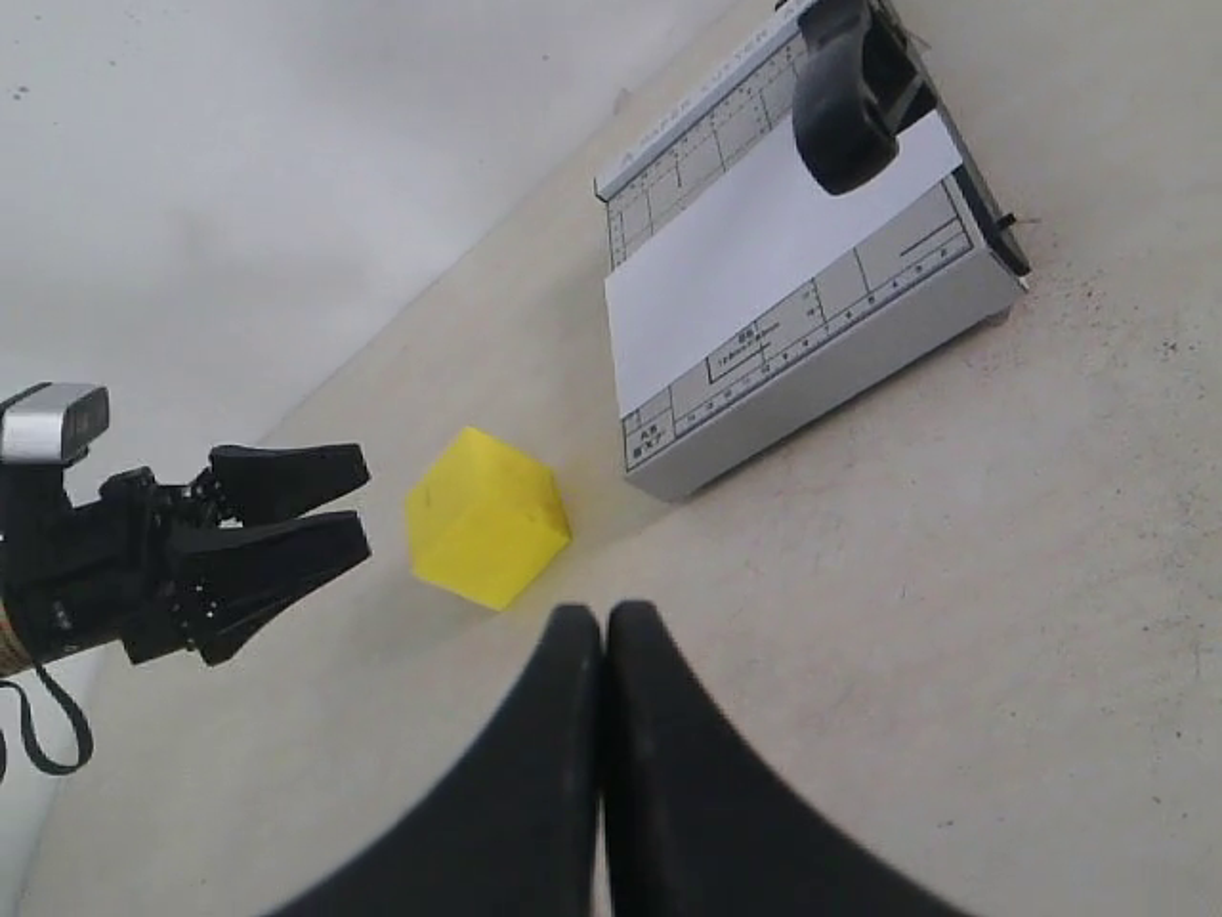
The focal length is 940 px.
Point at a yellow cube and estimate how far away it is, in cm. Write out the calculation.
Location: (485, 511)
Edge pixels: (432, 583), (536, 461)
Size in the image = √((536 - 432)² + (583 - 461)²) = 160 px
Real size ≈ 8.6 cm
Distance from the camera = focal length × real size / size in the image = 940 × 8.6 / 160 = 50.5 cm
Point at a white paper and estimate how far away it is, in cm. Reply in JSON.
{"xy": [766, 228], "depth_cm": 42.3}
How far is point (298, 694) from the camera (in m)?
0.653
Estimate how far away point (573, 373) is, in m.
0.572
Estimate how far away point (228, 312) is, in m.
0.825
